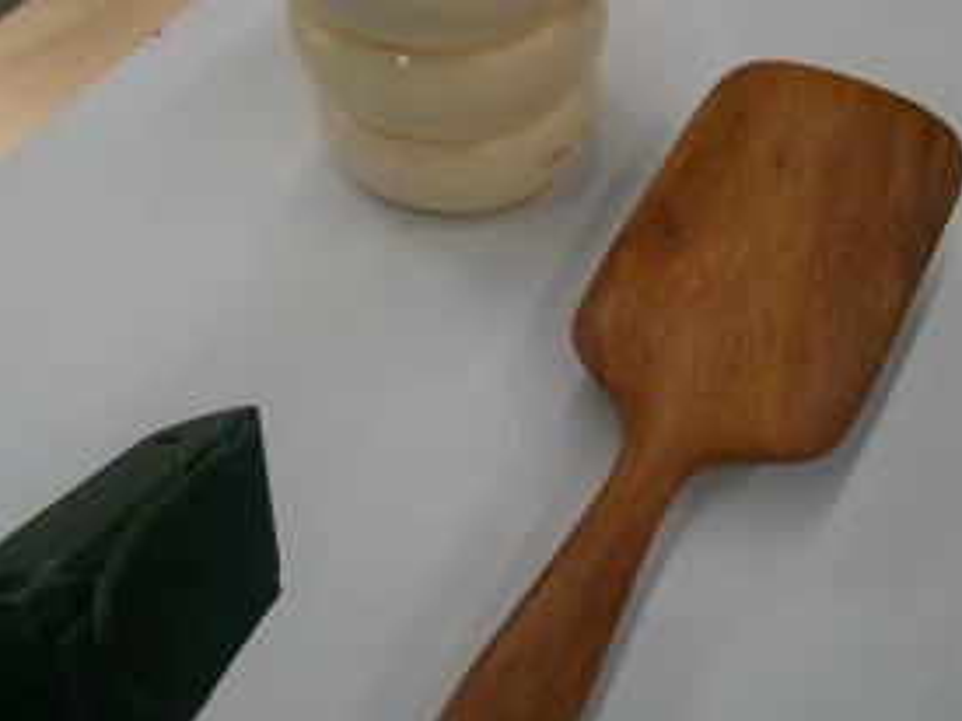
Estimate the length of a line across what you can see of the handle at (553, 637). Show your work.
True size ≈ 2.4 cm
Edges: (511, 614), (600, 663)
Size in pixels = √((600 − 511)² + (663 − 614)²) = 102 px
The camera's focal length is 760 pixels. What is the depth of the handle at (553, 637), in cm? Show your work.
Distance = focal length × true size ÷ size in pixels = 760 × 2.4 ÷ 102 = 17.9 cm
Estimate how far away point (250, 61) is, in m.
0.315
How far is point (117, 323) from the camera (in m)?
0.252
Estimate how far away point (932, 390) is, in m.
0.242
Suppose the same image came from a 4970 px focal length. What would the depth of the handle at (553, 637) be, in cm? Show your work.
Distance = focal length × true size ÷ size in pixels = 4970 × 2.4 ÷ 102 = 116.9 cm
